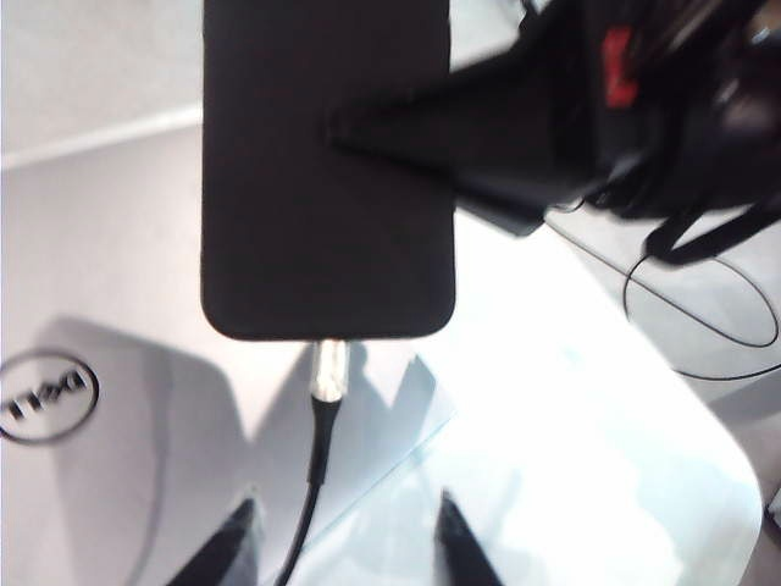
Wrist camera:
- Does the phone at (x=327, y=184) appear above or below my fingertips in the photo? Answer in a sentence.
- The phone at (x=327, y=184) appears above the fingertips in the photo.
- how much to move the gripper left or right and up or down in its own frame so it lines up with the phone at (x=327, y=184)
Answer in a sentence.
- It's 0.014m left and 0.027m up.
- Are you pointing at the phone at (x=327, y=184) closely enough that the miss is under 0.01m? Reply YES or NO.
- NO
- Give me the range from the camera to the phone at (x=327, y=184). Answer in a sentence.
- I'd estimate 0.167m.
